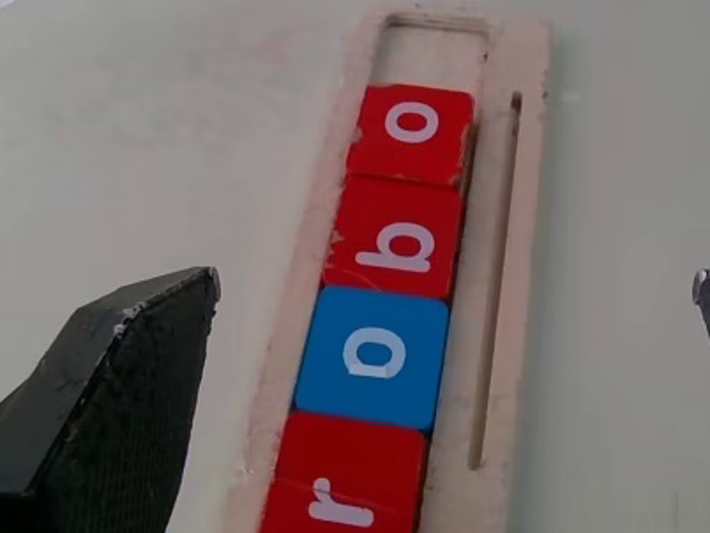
Operator: What's the 3D distance point <140, 221> to point <228, 247> in mm? Roughly is fine. Say it as you would aloud.
Robot: twenty-six millimetres
Operator: depth check: point <69, 410> beyond point <359, 112>? Yes or no?
Robot: no
Operator: Which is nearer to us in this shot, point <341, 297> or point <140, 221>?
Robot: point <341, 297>
Operator: Measure point <301, 334> to point <465, 112>, straight line. Measure in mm. Roughly is fine. Say it as you would aloud.
Robot: seventy-five millimetres
Operator: How far off is point <228, 247> from whoever took this picture in mm? Roughly is fine. Say it as you would aloud.
Robot: one hundred eighty-seven millimetres
Operator: Could you estimate how far point <301, 334> is from the camera in mm? Roughly is fine. Say it as you would aloud.
Robot: one hundred sixty-eight millimetres
